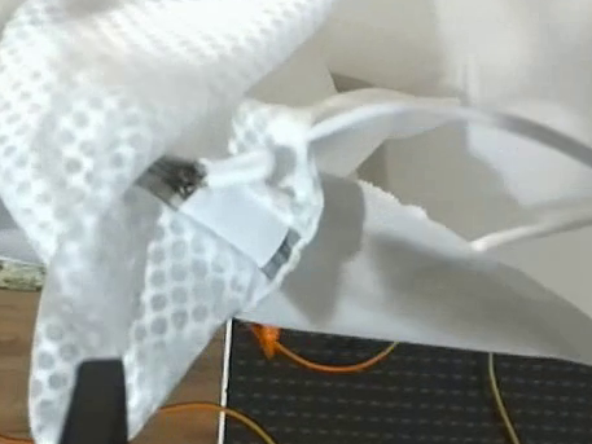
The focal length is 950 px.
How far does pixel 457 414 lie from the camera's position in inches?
59.56

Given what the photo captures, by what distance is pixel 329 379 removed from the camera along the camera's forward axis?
4.771ft

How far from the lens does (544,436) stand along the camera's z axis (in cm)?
154.5

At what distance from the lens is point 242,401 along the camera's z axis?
1406mm

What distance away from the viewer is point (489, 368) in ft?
5.024
